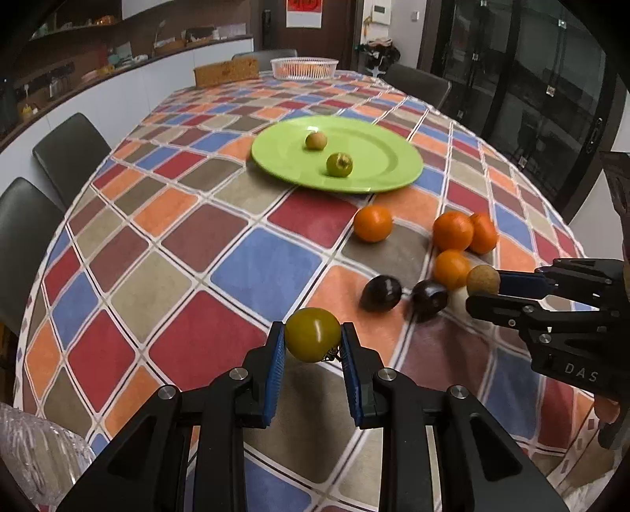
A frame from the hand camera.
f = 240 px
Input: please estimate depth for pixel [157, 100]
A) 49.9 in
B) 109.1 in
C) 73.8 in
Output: A
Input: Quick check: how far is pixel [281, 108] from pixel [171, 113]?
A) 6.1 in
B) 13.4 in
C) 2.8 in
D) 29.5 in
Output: B
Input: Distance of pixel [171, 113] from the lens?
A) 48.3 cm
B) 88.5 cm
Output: A
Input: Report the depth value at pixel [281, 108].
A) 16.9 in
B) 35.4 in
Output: A
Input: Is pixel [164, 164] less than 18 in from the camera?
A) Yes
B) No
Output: A
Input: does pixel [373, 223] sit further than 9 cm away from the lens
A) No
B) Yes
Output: B
